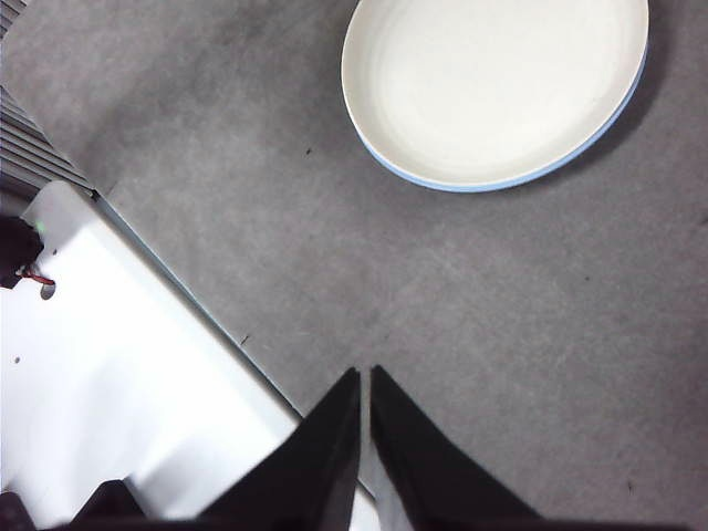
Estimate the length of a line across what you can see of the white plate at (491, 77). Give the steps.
True size: about 19.2 cm
Opposite edges: (343, 96), (632, 96)
Size in pixels = 632 - 343 = 289 px
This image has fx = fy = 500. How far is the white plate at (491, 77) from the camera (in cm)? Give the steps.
Depth = focal length * true size / size in pixels = 500 * 19.2 / 289 = 33.2 cm
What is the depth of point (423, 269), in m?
0.342
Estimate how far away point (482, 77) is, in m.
0.357
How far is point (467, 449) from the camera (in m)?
0.301
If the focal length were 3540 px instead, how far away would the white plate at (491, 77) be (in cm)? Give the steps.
Depth = focal length * true size / size in pixels = 3540 * 19.2 / 289 = 235.2 cm
